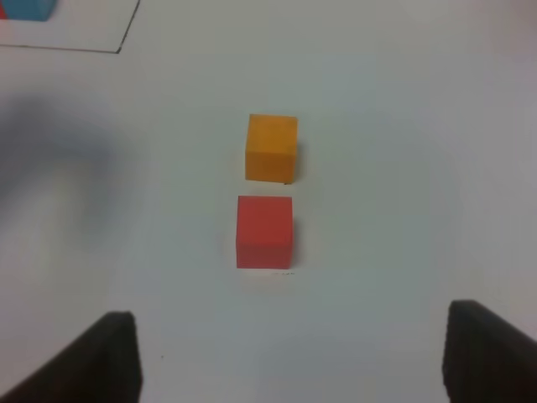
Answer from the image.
Input: What's the distance between the gripper's fingertips and the orange block seen at [270, 147]?
Output: 295 millimeters from the fingertips.
